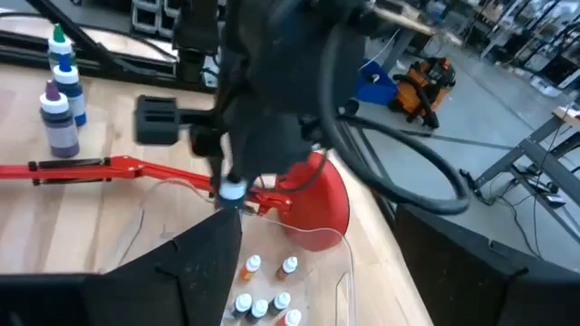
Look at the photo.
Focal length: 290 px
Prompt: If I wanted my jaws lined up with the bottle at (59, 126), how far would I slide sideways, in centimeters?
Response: For the bottle at (59, 126): 32.2 centimeters to the left.

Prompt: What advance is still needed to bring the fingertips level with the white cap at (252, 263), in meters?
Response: Roughly 0.217 meters ahead of the tips.

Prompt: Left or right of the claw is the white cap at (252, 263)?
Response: Left for the white cap at (252, 263).

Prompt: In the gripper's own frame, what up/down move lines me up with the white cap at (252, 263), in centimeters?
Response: The gripper's vertical error to the white cap at (252, 263), expressed in its own frame, is 20.0 centimeters down.

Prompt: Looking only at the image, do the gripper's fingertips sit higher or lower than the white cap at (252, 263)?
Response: The gripper's fingertips are higher in the image.

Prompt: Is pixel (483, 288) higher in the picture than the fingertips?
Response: No.

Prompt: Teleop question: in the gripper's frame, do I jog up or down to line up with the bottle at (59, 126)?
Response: For pointing at the bottle at (59, 126), the required vertical shift in the end effector's frame is down.

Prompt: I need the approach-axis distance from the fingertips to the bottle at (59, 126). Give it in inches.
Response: Approximately 11.2 inches.

